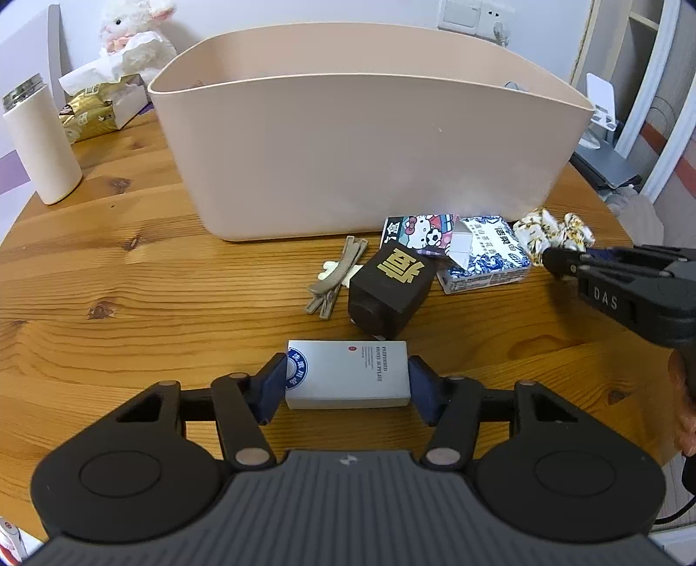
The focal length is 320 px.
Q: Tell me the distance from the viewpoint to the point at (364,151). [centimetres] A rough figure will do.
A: 16
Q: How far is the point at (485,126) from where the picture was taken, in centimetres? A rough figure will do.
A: 15
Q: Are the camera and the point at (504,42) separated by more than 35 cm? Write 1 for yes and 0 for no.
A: 1
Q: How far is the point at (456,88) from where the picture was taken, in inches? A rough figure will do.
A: 5
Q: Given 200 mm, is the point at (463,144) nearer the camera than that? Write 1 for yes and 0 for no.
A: 1
